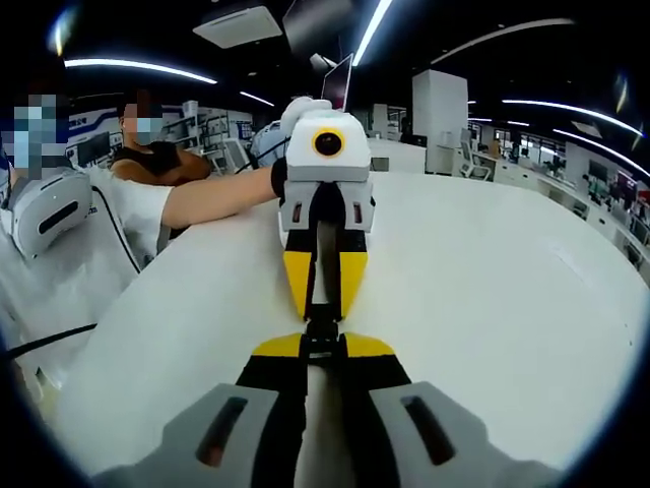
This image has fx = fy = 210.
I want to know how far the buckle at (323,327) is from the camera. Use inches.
5.1 in

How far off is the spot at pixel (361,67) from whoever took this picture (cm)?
371.9 cm

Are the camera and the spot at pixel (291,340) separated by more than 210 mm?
no

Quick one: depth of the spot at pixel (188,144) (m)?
4.258 m

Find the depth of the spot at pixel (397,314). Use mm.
141 mm

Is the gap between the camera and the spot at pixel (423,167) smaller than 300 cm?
yes

